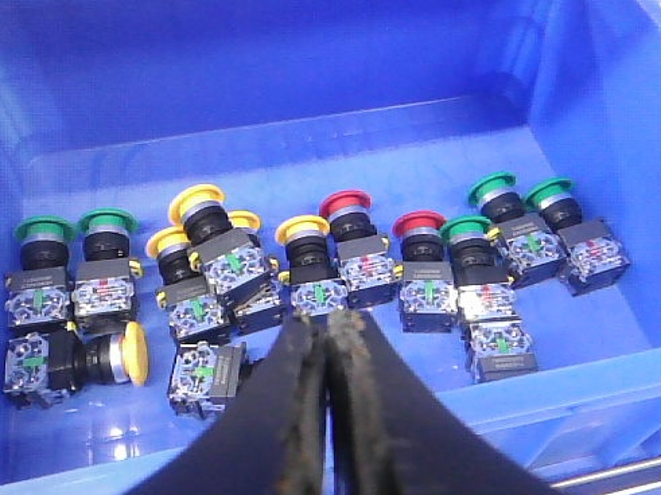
Can you tell how far the spot at pixel column 459, row 116 is from the camera, in cm? Answer in JSON. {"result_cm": 54.6}
What is the true 3D distance from the spot at pixel column 194, row 34 to the spot at pixel column 392, row 93, in cm? Answer in JSON. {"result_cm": 17.1}
checking depth order, the spot at pixel column 439, row 234 or the spot at pixel column 216, row 139 nearer the camera? Answer in JSON. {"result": "spot at pixel column 439, row 234"}
How far is the spot at pixel column 459, row 116 from the spot at pixel column 216, row 139, in cm? Answer in JSON. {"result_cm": 20.2}
Along the viewing direction, how far away is the spot at pixel column 186, row 117, in cm? Answer in JSON. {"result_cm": 50.6}
Guess how far the spot at pixel column 100, row 137 is from the lens. (Unit: cm) Answer in JSON. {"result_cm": 50.3}
